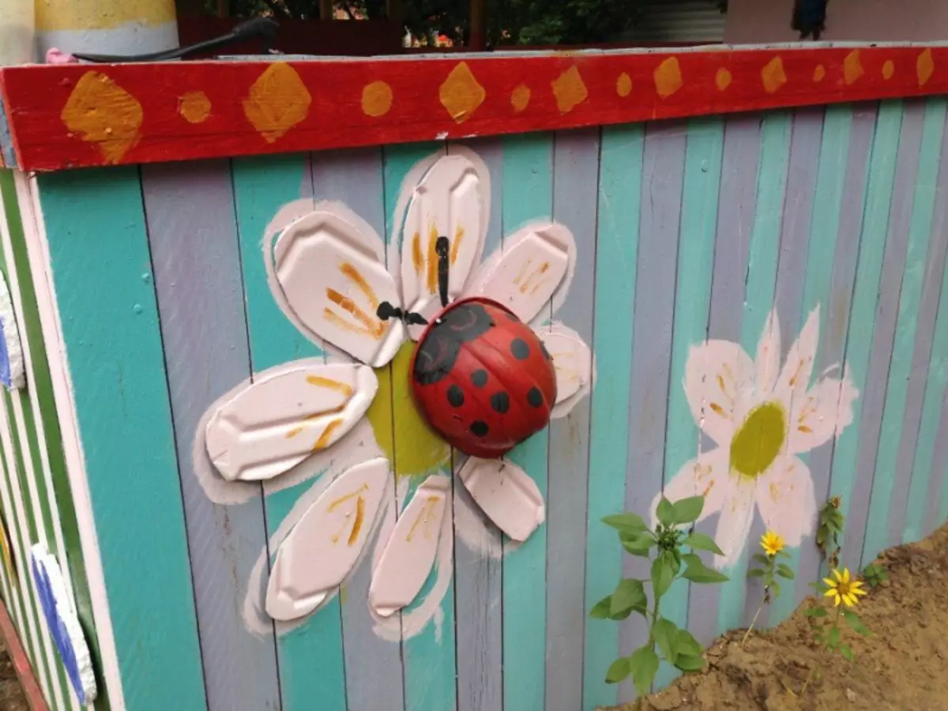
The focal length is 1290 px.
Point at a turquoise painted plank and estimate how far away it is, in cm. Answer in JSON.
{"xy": [688, 317], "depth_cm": 230.4}
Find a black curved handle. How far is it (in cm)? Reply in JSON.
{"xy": [231, 38], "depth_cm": 178.9}
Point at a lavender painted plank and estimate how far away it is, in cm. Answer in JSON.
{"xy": [652, 344], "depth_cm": 226.6}
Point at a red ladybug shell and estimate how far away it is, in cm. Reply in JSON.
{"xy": [483, 378], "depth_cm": 182.6}
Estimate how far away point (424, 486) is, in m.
1.996
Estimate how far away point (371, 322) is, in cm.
185.8
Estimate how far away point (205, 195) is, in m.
1.680
